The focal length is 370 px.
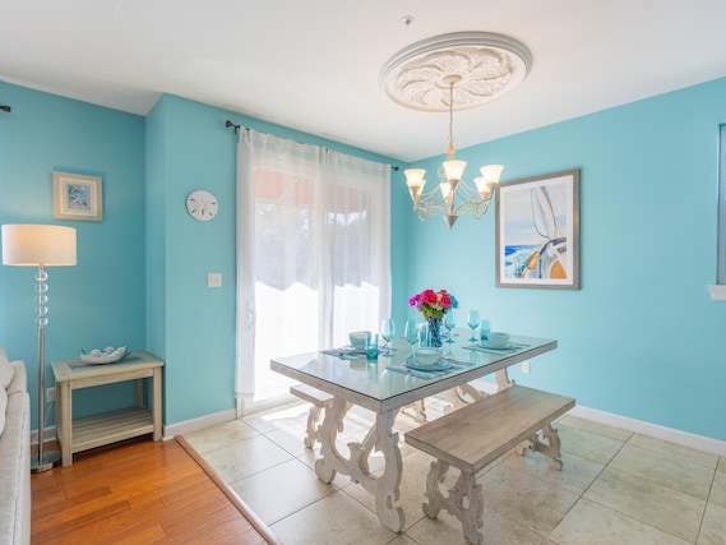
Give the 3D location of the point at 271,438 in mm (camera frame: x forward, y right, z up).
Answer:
(2712, -681, -1226)

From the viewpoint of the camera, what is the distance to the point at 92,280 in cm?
280

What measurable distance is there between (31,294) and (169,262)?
944mm

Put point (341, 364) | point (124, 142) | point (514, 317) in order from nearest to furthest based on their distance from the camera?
point (341, 364)
point (124, 142)
point (514, 317)

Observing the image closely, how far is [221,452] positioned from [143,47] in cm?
257

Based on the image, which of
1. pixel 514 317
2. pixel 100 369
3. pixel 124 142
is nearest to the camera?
pixel 100 369

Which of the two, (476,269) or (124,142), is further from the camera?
(476,269)

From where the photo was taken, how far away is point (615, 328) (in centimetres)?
293

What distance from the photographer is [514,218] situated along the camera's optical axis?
3473 mm

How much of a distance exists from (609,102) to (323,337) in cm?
303

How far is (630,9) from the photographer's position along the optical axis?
1.81 metres

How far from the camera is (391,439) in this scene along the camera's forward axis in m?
1.75

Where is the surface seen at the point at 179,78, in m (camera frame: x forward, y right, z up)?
(2.44, -1.23, 1.29)

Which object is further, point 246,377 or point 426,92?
point 246,377

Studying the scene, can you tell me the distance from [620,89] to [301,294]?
2.91m

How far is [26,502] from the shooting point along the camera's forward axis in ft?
3.80

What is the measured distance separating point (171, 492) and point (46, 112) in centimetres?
271

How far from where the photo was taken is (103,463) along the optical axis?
2334 millimetres

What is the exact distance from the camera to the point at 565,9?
1.80 metres

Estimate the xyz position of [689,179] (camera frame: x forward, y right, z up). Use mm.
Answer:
(2594, 2263, 646)

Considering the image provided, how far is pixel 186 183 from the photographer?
275cm

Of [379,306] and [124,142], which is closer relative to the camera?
[124,142]

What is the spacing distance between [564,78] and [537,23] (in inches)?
28.5
